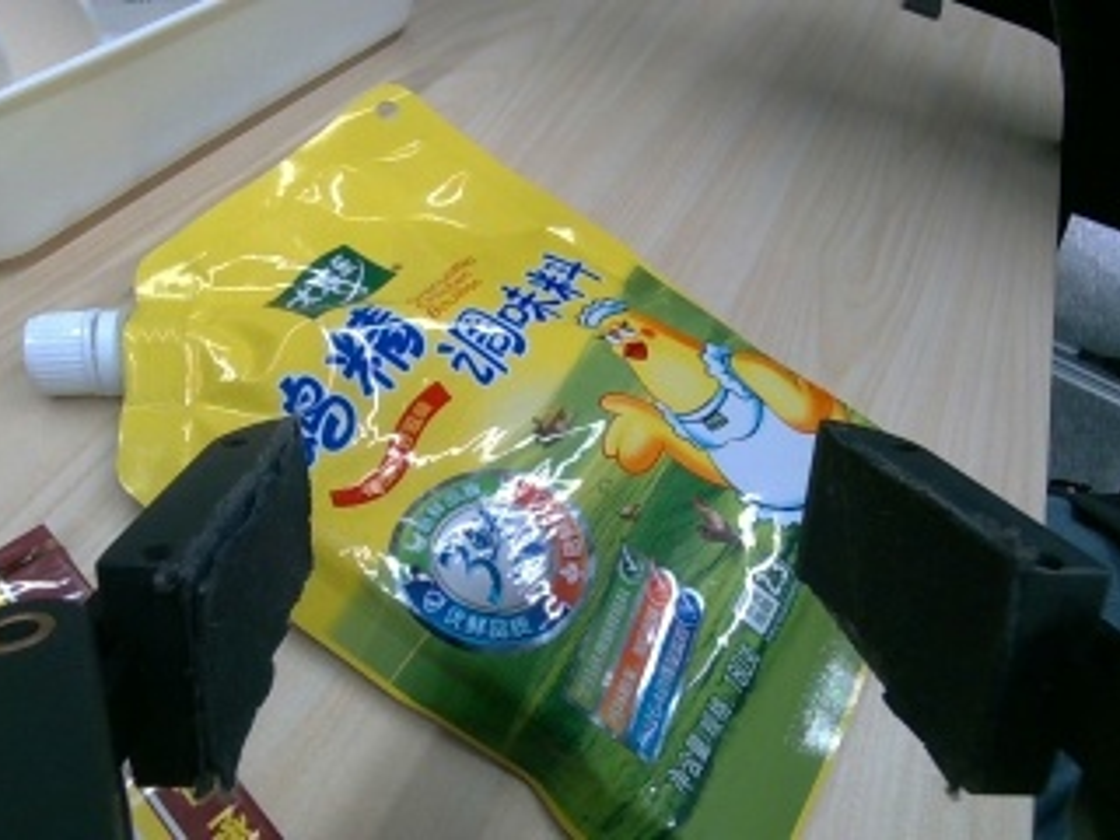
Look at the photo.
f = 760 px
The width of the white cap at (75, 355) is 2.1 centimetres.
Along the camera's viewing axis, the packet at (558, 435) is 17.9 centimetres out.
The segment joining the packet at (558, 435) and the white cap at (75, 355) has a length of 11.5 centimetres.
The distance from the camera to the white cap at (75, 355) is 17.8 centimetres.
